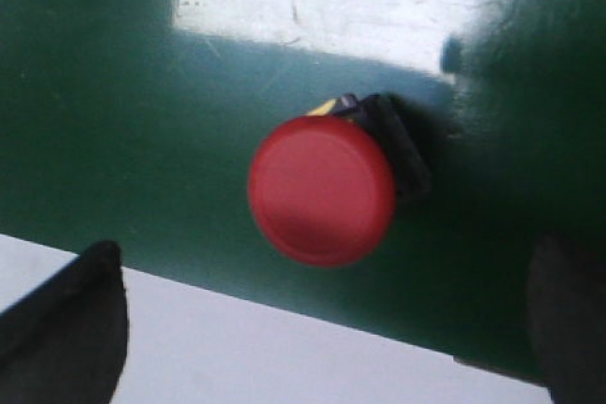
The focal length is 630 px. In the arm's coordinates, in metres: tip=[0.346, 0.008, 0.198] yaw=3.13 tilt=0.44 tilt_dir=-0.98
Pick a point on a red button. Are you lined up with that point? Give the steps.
Red button: pixel (321, 182)
Going straight down, the gripper lands at: (384, 239)
Error right in the image ≈ -0.016 m
Error up in the image ≈ 0.015 m
Image right, in the arm's axes = (cos(yaw), sin(yaw)) = (cos(3.13), sin(3.13)) = (-1.000, 0.012)
Image up, in the arm's axes = (-sin(yaw), cos(yaw)) = (-0.012, -1.000)
Move = error right × image right + error up × image up = -0.016 × (-1.000, 0.012) + 0.015 × (-0.012, -1.000) = (0.016, -0.015) m
Goal = tip + move = (0.346, 0.008) + (0.016, -0.015) = (0.362, -0.007) m
Length of the move = √(0.016² + (-0.015)²) = 0.022 m
Lined up (within 0.02 m)? 0.022 ≥ 0.02, so no
